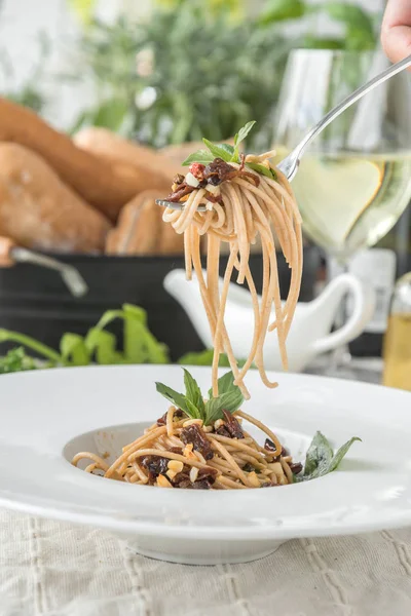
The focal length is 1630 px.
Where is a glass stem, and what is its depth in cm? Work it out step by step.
Position in the image: (340, 317)
Opposite edges: (333, 257), (341, 367)
Apparent size = sqrt((341 - 333)**2 + (367 - 257)**2) = 110 px
True size ~ 9.9 cm
Depth = focal length * true size / apparent size = 1630 * 9.9 / 110 = 146.7 cm
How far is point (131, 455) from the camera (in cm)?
106.1
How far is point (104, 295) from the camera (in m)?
1.460
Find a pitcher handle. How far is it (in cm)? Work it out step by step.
Position in the image: (356, 317)
Opposite edges: (325, 352), (367, 285)
Apparent size = sqrt((367 - 325)**2 + (352 - 285)**2) = 79 px
True size ~ 6.5 cm
Depth = focal length * true size / apparent size = 1630 * 6.5 / 79 = 134.1 cm
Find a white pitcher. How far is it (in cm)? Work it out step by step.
Position in the image: (301, 329)
Opposite edges: (170, 294), (365, 324)
Apparent size = sqrt((365 - 170)**2 + (324 - 294)**2) = 197 px
True size ~ 16.4 cm
Depth = focal length * true size / apparent size = 1630 * 16.4 / 197 = 135.7 cm
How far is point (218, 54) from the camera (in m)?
2.134
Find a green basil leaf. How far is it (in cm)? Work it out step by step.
Position in the image: (193, 391)
Opposite edges: (184, 369), (201, 412)
Apparent size = sqrt((201 - 184)**2 + (412 - 369)**2) = 46 px
True size ~ 3.1 cm
Depth = focal length * true size / apparent size = 1630 * 3.1 / 46 = 109.8 cm
